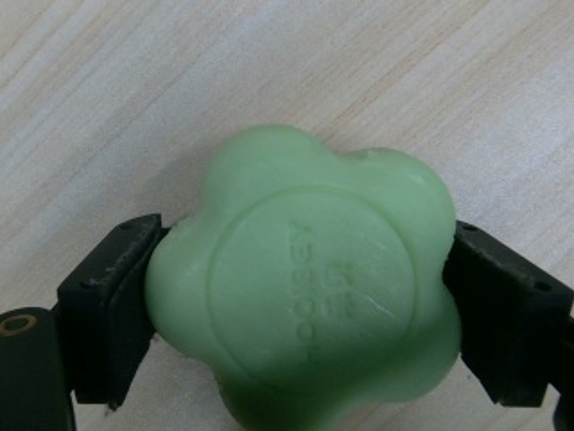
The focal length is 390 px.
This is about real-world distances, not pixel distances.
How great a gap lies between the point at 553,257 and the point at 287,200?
0.088 meters

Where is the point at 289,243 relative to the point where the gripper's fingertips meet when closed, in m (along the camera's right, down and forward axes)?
(-0.001, -0.003, -0.052)

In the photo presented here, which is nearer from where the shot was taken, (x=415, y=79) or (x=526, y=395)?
(x=526, y=395)

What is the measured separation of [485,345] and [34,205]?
0.376 ft

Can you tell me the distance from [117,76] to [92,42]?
1.2cm

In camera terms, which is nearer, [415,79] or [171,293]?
[171,293]

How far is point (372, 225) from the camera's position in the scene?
2.49 inches

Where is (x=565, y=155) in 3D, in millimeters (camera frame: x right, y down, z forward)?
(74, -16, 109)

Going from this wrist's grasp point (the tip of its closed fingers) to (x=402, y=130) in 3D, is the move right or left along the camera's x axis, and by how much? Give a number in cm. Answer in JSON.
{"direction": "right", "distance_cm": 3.0}

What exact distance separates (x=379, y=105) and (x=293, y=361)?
0.234 ft

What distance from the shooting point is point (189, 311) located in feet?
0.210

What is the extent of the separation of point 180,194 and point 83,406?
59 millimetres

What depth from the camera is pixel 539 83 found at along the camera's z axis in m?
0.108

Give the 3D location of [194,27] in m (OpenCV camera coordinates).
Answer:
(-0.025, -0.050, 0.103)

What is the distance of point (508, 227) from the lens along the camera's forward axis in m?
0.110

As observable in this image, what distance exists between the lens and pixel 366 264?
64mm

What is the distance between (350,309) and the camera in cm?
6.5

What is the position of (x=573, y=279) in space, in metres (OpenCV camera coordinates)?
(0.078, 0.017, 0.111)

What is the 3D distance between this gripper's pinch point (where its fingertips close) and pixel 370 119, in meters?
0.040

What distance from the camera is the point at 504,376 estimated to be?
0.072 metres

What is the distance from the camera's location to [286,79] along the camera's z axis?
0.104 metres

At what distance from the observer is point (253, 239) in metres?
0.062

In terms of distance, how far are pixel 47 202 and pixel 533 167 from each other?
133 mm

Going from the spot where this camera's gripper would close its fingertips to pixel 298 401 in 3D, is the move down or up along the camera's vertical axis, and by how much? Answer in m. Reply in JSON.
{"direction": "down", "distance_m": 0.024}
